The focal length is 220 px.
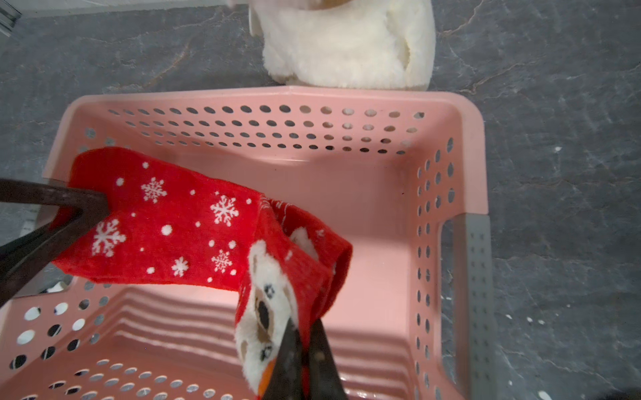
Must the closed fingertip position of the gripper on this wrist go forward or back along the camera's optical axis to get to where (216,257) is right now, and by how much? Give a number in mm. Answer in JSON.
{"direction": "forward", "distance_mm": 69}

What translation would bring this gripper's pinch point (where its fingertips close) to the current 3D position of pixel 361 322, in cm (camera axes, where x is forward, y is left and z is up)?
(8.3, -4.2, -4.0)

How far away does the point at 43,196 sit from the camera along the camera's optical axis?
112mm

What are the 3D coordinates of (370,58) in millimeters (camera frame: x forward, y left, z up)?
(129, -35, 76)

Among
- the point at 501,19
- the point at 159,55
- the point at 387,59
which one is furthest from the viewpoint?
the point at 159,55

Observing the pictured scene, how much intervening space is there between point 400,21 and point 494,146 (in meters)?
0.14

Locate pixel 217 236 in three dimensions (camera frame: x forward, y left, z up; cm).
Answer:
(16.6, 6.7, -2.5)

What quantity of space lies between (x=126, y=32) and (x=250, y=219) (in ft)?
1.13

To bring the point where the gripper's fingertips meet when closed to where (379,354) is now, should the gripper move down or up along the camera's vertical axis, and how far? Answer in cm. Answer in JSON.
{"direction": "down", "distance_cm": 6.0}

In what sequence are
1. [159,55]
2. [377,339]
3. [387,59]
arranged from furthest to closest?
[159,55], [377,339], [387,59]

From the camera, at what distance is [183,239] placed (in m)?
0.16

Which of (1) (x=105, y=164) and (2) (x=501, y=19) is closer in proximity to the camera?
(1) (x=105, y=164)

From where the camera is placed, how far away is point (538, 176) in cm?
18.8

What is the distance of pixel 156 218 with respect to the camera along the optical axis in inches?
6.15

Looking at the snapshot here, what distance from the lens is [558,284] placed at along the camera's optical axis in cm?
17.0

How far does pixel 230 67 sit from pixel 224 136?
11.2 cm

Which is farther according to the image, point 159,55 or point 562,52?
point 159,55

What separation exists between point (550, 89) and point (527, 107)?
0.084 ft

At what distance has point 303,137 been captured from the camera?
18.8 cm

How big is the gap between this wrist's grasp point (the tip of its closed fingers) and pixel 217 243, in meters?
0.10

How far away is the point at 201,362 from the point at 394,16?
275 mm

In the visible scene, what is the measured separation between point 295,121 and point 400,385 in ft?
0.65

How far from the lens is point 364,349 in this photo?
17.4cm

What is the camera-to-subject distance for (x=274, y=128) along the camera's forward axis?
0.596 feet

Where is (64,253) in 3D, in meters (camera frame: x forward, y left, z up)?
(0.134, 0.146, -0.030)

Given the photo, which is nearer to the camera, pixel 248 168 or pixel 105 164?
pixel 105 164

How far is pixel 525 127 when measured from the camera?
0.20 m
